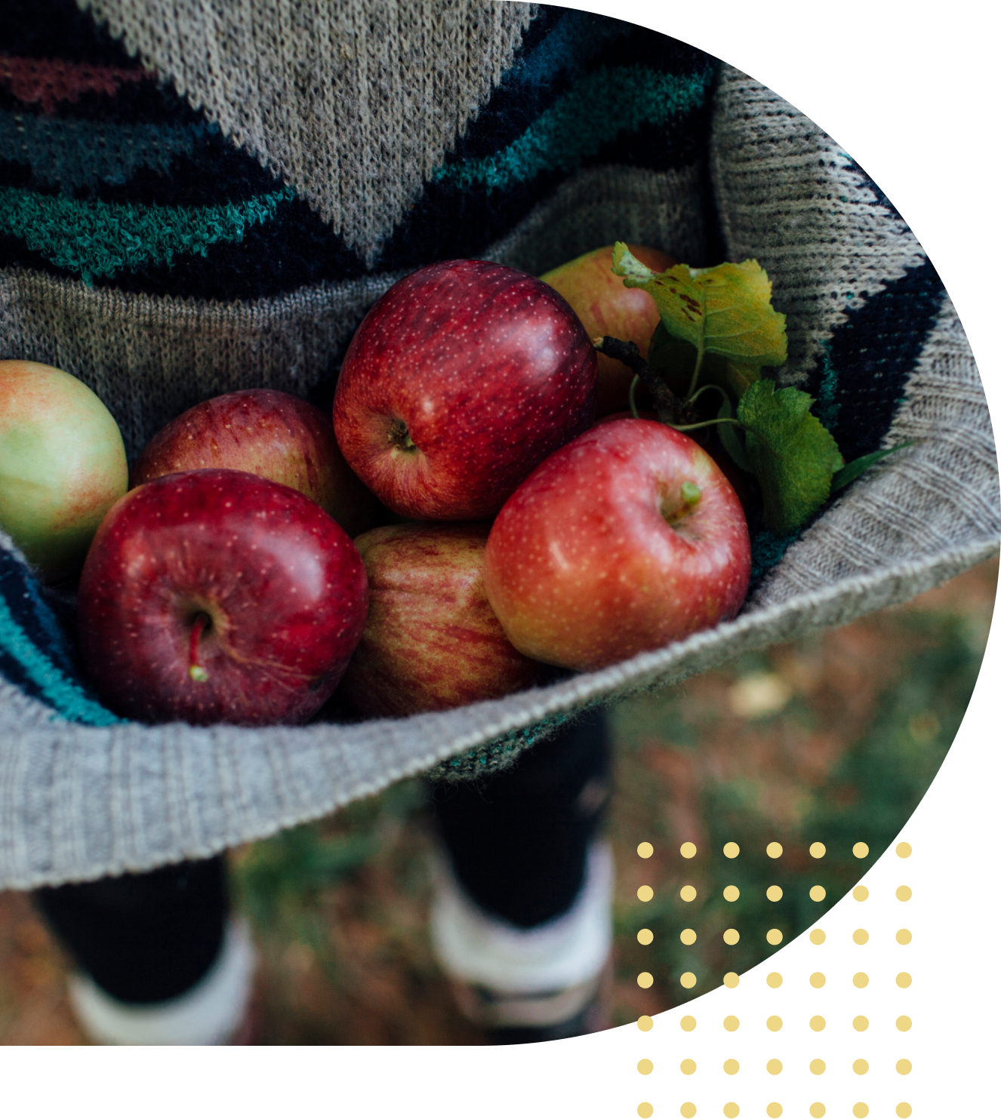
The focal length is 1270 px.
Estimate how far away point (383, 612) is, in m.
0.364
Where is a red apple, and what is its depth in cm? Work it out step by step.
Pixel: (218, 602)
Endpoints: (78, 607), (366, 595)
Size in the image = sqrt((366 - 78)^2 + (607 - 595)^2) = 288 px
Actual size ≈ 7.6 cm
Distance = focal length * actual size / size in the image = 1270 * 7.6 / 288 = 33.5 cm
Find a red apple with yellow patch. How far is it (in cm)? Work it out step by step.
Pixel: (430, 625)
Endpoints: (421, 523), (437, 708)
Size in the image = sqrt((437 - 421)^2 + (708 - 523)^2) = 186 px
Actual size ≈ 5.3 cm
Distance = focal length * actual size / size in the image = 1270 * 5.3 / 186 = 36.2 cm
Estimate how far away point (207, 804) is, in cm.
29.1
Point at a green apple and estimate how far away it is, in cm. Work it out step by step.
Pixel: (611, 312)
Endpoints: (605, 247), (620, 409)
Size in the image = sqrt((620 - 605)^2 + (409 - 247)^2) = 163 px
Actual size ≈ 5.1 cm
Distance = focal length * actual size / size in the image = 1270 * 5.1 / 163 = 39.7 cm
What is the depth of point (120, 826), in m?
0.288
